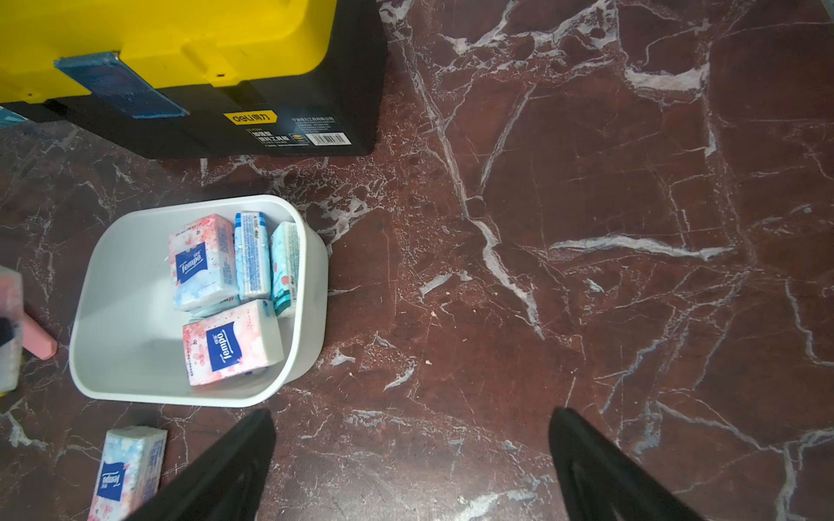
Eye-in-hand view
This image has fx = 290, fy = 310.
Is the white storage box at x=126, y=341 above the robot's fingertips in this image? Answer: yes
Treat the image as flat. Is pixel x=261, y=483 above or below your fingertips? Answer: below
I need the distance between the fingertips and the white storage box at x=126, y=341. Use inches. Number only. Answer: 14.9
